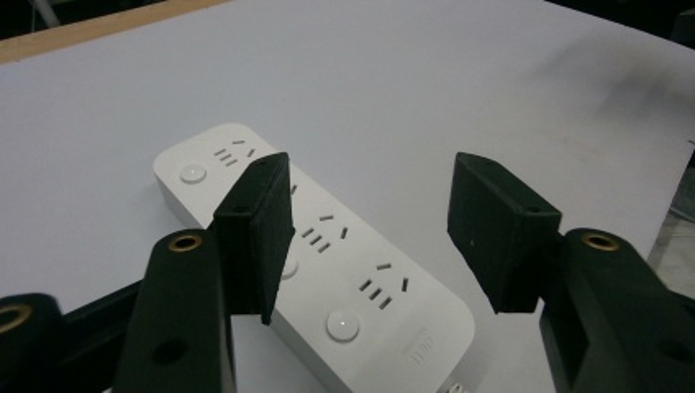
If you measured straight from the power strip at (317, 264) to pixel (66, 346) with a ruler, what would you get? I need it in inches. Answer in a sentence. In the real scene, the power strip at (317, 264) and pixel (66, 346) are separated by 4.8 in, point to point.
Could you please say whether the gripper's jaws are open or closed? The gripper's jaws are open, with a wide gap between them.
Which object lies further away from the lens, pixel (631, 176) or pixel (66, 346)? Answer in a sentence. Of pixel (631, 176) and pixel (66, 346), the more remote from the camera is pixel (631, 176).
Which is closest to the camera between pixel (164, 64) and pixel (133, 123)? Answer in a sentence. In the comparison between pixel (164, 64) and pixel (133, 123), the closer to the camera is pixel (133, 123).
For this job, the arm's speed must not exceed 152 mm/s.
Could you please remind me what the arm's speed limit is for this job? The arm's speed limit for this job is 152 mm/s.
How far off is the power strip at (317, 264) from whoever took this picture? I need it in inches. Answer in a sentence. The z-distance from the camera to the power strip at (317, 264) is 7.1 in.
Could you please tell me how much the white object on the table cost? Sorry, I can't tell its price.
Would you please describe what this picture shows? A white power strip with several sockets and round buttons lies on a pale tabletop, seen between the two dark jaws of a gripper.
